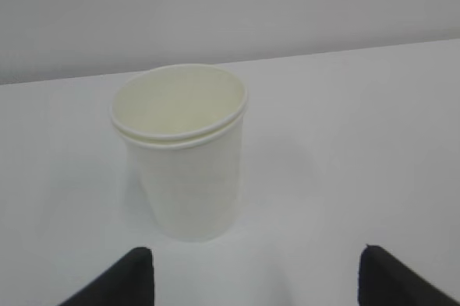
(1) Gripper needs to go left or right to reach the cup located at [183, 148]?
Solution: left
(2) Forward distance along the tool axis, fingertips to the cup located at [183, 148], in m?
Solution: 0.072
